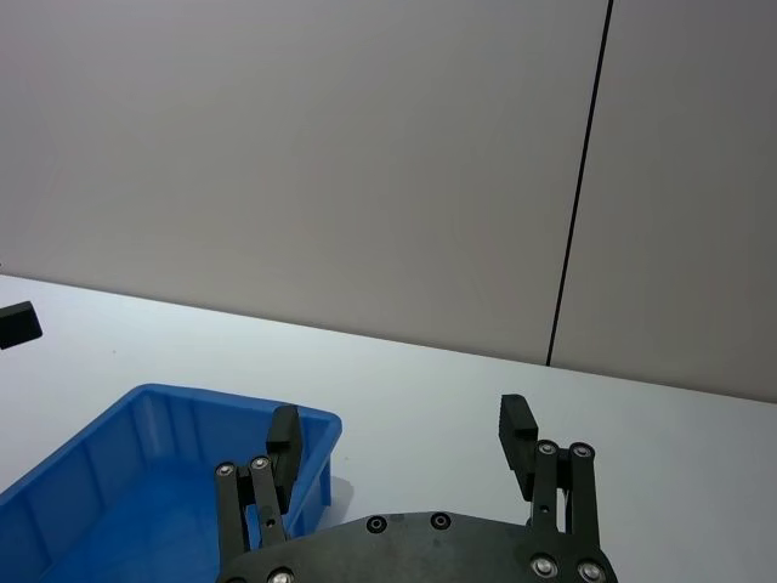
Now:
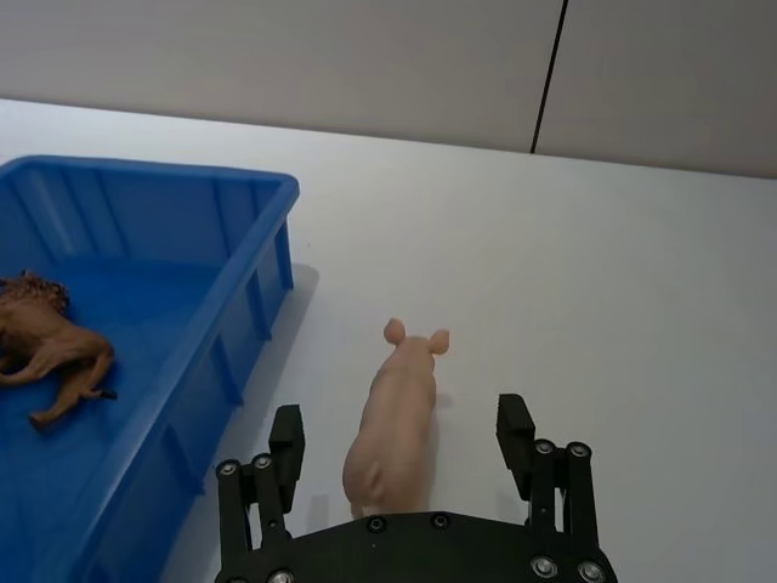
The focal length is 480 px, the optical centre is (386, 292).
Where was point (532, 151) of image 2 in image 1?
[547, 363]
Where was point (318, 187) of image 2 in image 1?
[360, 397]
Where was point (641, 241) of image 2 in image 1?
[639, 472]
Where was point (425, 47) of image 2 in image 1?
[455, 282]
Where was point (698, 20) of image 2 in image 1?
[678, 278]
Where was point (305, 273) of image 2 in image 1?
[341, 489]
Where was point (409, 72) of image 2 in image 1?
[442, 298]
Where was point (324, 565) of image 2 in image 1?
on the gripper
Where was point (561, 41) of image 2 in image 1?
[566, 285]
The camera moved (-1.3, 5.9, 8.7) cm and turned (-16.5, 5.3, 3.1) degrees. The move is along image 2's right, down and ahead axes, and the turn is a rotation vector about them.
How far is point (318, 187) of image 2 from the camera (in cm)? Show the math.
In image 1: (360, 397)
Lens distortion: small
Without the rotation = (360, 397) rotated by (16.5, -5.3, -3.1) degrees = (318, 260)
Parallax in y = 260 − 187 = 73 px
Pixels from centre = 260 − 292 = -32 px
Depth = (focal length × move down − pixels from centre × move ahead) ÷ parallax = (480 × 5.9 − (-32) × 8.7) ÷ 73 = (2832 − (-278.4)) ÷ 73 = 3110.4 ÷ 73 = 42.6 cm
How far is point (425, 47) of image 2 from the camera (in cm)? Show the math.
In image 1: (455, 282)
Lens distortion: small
Without the rotation = (455, 282) rotated by (16.5, -5.3, -3.1) degrees = (408, 137)
Parallax in y = 137 − 47 = 90 px
Pixels from centre = 137 − 292 = -155 px
Depth = (focal length × move down − pixels from centre × move ahead) ÷ parallax = (480 × 5.9 − (-155) × 8.7) ÷ 90 = (2832 − (-1348.5)) ÷ 90 = 4180.5 ÷ 90 = 46.5 cm
